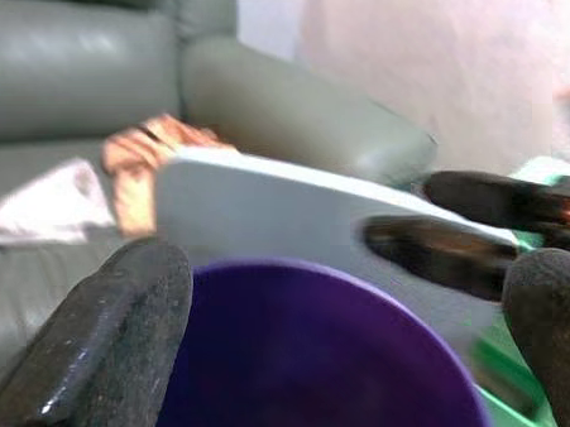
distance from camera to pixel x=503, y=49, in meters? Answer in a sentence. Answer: Looking through the camera, pixel x=503, y=49 is about 1.020 m away.
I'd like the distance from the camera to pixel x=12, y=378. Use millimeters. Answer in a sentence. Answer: Pixel x=12, y=378 appears at a camera distance of 60 mm.
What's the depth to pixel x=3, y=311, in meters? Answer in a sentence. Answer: In this image, the depth of pixel x=3, y=311 is roughly 0.559 m.
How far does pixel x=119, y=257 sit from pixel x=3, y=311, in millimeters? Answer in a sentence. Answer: Measured in 3D, the distance from pixel x=3, y=311 to pixel x=119, y=257 is 557 mm.
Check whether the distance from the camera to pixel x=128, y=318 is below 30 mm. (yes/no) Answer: No.
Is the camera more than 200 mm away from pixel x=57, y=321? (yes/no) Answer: No.
